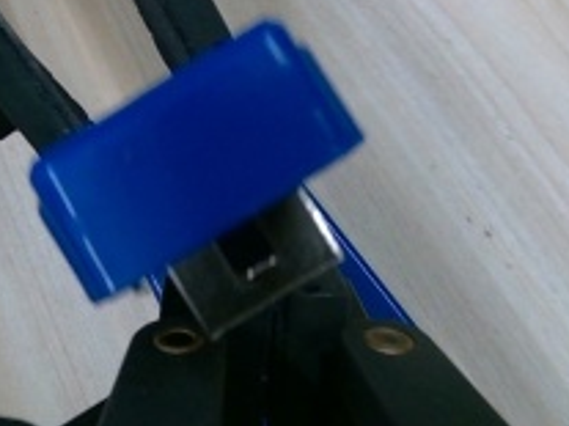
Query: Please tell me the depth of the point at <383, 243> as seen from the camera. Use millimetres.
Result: 172 millimetres
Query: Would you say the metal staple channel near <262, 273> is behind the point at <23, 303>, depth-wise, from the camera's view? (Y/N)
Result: N
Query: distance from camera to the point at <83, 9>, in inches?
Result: 7.7 inches
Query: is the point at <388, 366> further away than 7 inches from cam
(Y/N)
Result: N
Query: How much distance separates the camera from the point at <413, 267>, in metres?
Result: 0.170 metres
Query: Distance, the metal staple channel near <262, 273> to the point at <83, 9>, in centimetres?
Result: 15.7 centimetres
